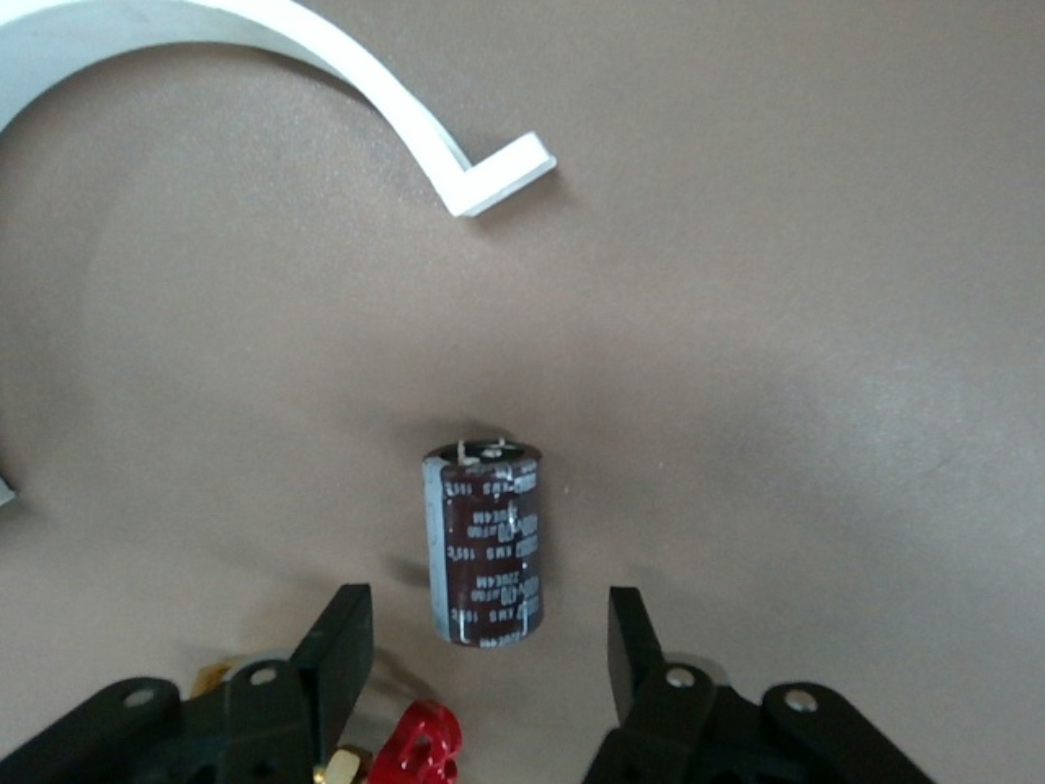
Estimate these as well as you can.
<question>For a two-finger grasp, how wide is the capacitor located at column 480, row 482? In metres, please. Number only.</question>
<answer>0.027</answer>
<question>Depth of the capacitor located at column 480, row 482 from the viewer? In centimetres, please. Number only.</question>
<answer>15.0</answer>
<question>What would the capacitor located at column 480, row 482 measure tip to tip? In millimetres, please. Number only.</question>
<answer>51</answer>
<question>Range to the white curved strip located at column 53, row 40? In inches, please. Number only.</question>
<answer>5.8</answer>
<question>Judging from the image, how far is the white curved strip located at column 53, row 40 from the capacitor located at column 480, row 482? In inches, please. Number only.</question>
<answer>5.7</answer>
